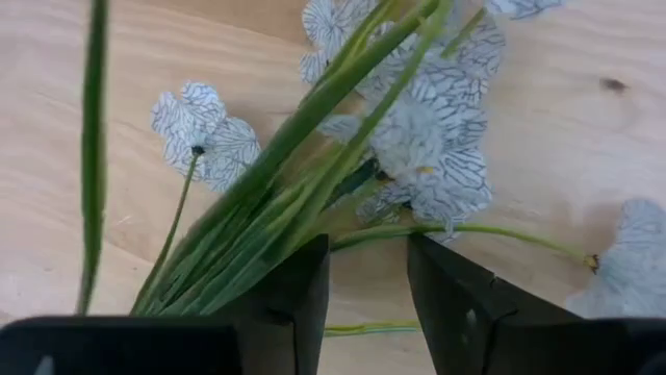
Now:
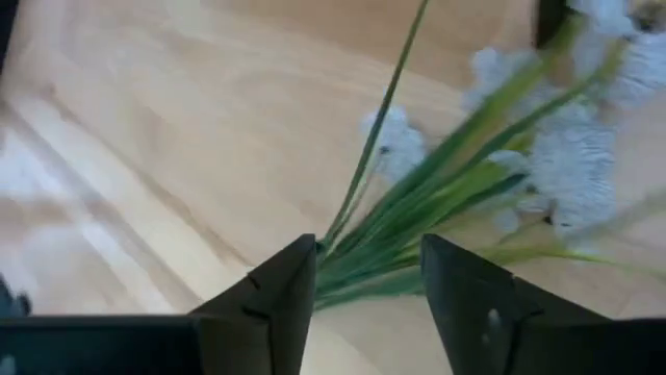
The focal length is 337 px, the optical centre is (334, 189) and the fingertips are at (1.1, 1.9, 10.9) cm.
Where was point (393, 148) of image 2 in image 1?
[212, 145]
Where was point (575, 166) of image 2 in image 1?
[428, 132]
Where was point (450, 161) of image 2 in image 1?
[294, 156]
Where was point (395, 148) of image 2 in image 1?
[216, 145]
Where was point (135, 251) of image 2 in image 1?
out of view
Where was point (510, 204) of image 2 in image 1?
[368, 195]
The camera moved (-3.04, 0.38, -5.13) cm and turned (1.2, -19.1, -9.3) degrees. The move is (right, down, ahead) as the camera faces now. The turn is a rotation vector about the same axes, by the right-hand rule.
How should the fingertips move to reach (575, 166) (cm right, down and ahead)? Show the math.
In image 1: (428, 132)
Lens distortion: small
Without the rotation = (428, 132) rotated by (-1.2, 19.1, 9.3) degrees = (576, 159)
Parallax in y = 159 − 166 = -7 px, too small to triangulate
Depth by eye ≈ 12.9 cm
Right of the camera ≈ 9.4 cm
Down from the camera ≈ -0.9 cm
From the fingertips = (right, down, depth) − fingertips = (9.4, -0.9, 12.9) − (1.1, 1.9, 10.9) = (8.3, -2.8, 2.0) cm
Between the fingers? no
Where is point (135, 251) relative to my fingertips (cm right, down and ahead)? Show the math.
In image 1: out of view, so can't triangulate
Depth by eye ≈ 27.0 cm
Right of the camera ≈ -16.1 cm
Down from the camera ≈ 5.0 cm
From the fingertips = (right, down, depth) − fingertips = (-16.1, 5.0, 27.0) − (1.1, 1.9, 10.9) = (-17.2, 3.1, 16.1) cm
Between the fingers? no
